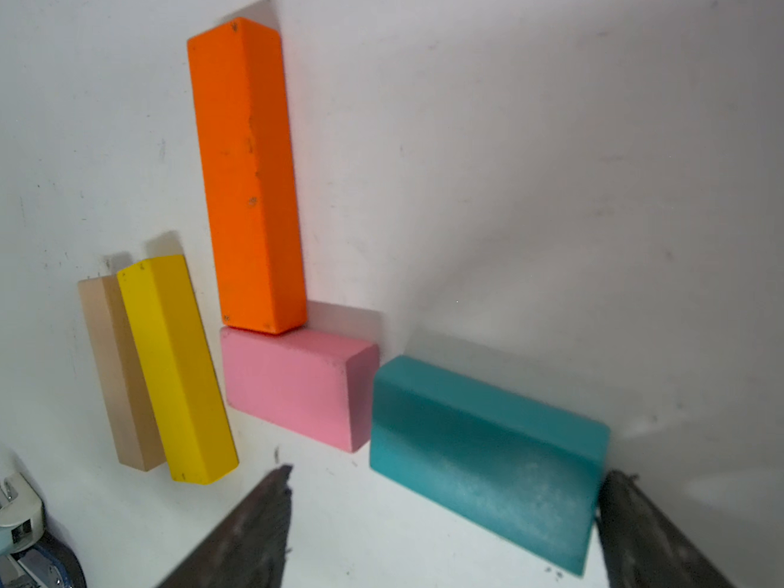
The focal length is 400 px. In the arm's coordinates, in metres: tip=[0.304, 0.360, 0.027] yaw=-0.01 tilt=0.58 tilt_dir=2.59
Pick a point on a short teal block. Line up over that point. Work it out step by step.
Short teal block: pixel (488, 453)
Where the gripper would land: (456, 494)
Gap right in the picture ≈ 0.008 m
Gap up in the picture ≈ 0.012 m
Picture right, in the arm's axes = (cos(yaw), sin(yaw)) = (cos(-0.01), sin(-0.01)) = (1.000, -0.010)
Picture up, in the arm's axes = (-sin(yaw), cos(yaw)) = (0.010, 1.000)
Move = gap right × picture right + gap up × picture up = 0.008 × (1.000, -0.010) + 0.012 × (0.010, 1.000) = (0.008, 0.012) m
Target = tip + move = (0.304, 0.360) + (0.008, 0.012) = (0.312, 0.372) m
Distance to move = √(0.008² + 0.012²) = 0.014 m
Lined up to begin with (within 0.02 m)? 0.014 < 0.02, so yes
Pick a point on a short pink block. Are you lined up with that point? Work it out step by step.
Short pink block: pixel (295, 390)
Where the gripper would land: (456, 494)
Gap right in the picture ≈ -0.055 m
Gap up in the picture ≈ 0.010 m
Picture right, in the arm's axes = (cos(yaw), sin(yaw)) = (cos(-0.01), sin(-0.01)) = (1.000, -0.010)
Picture up, in the arm's axes = (-sin(yaw), cos(yaw)) = (0.010, 1.000)
Move = gap right × picture right + gap up × picture up = -0.055 × (1.000, -0.010) + 0.010 × (0.010, 1.000) = (-0.055, 0.011) m
Target = tip + move = (0.304, 0.360) + (-0.055, 0.011) = (0.249, 0.371) m
Distance to move = √((-0.055)² + 0.011²) = 0.056 m
Lined up (within 0.02 m)? 0.056 ≥ 0.02, so no
